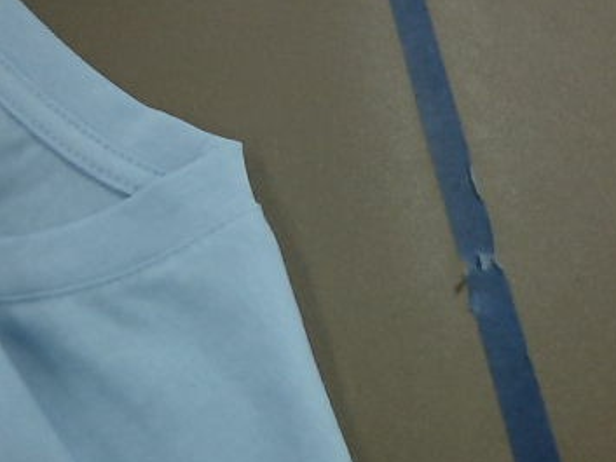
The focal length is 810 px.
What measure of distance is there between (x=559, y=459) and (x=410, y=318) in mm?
45

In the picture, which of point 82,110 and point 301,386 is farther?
point 82,110

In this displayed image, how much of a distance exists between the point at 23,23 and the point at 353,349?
12.8cm

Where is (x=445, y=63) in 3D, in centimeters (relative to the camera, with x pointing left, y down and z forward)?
(-3.7, -4.5, 22.0)

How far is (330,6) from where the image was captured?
0.229 meters

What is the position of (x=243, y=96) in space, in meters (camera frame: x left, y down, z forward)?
(0.017, -0.035, 0.215)

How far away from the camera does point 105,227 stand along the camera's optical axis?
19.4 cm

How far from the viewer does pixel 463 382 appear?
18.0 centimetres

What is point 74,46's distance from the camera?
0.729ft

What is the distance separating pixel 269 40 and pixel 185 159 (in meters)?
0.044

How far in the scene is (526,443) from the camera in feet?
0.569

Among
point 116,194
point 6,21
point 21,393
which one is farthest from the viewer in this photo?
point 6,21

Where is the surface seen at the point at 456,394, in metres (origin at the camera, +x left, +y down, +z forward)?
(-0.033, 0.037, 0.178)

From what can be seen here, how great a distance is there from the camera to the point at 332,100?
215 mm

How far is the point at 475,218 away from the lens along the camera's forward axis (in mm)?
199

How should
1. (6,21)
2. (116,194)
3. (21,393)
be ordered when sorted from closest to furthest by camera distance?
(21,393) → (116,194) → (6,21)

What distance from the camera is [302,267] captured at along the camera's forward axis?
7.59 inches

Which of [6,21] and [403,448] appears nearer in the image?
[403,448]

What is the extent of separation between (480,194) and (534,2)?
0.212 feet

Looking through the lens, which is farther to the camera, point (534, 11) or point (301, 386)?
point (534, 11)

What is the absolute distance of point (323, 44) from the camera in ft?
0.731

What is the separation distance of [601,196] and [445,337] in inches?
2.20
